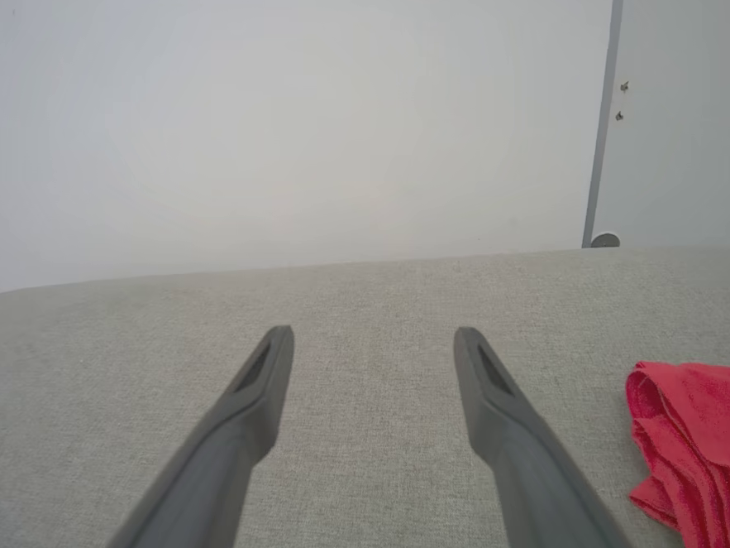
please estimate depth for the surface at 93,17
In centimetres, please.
It's about 56.8 cm away.

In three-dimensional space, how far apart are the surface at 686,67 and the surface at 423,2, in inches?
I'd say 14.1 in.

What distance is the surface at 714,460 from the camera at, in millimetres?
The depth is 169 mm.

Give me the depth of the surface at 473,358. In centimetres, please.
9.6 cm from the camera.

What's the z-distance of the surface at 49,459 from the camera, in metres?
Depth: 0.270 m.

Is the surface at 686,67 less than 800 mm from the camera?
Yes

